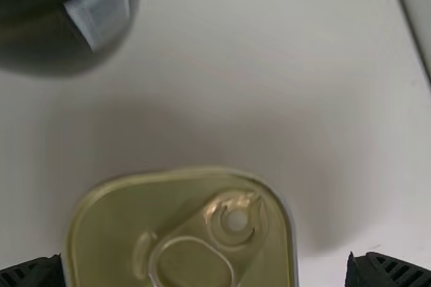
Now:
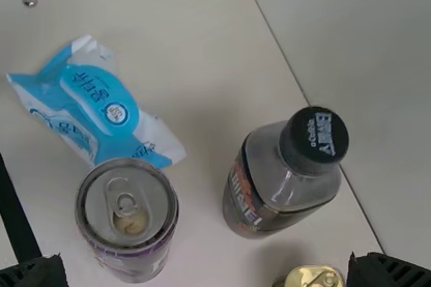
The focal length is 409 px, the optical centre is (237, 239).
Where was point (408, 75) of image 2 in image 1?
out of view
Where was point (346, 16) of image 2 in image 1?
out of view
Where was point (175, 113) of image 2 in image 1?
out of view
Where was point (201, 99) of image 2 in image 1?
out of view
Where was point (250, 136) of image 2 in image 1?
out of view
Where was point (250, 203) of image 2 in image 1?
out of view
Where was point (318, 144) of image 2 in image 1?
out of view
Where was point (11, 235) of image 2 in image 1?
out of view
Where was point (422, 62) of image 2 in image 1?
out of view
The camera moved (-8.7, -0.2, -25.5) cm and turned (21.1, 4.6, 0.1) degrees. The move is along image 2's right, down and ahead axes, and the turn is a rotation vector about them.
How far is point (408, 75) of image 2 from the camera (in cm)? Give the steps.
Same point in image 1: out of view, so can't triangulate
Estimated depth ~ 31.8 cm
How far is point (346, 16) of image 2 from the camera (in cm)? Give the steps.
Same point in image 1: out of view, so can't triangulate
Estimated depth ~ 34.6 cm
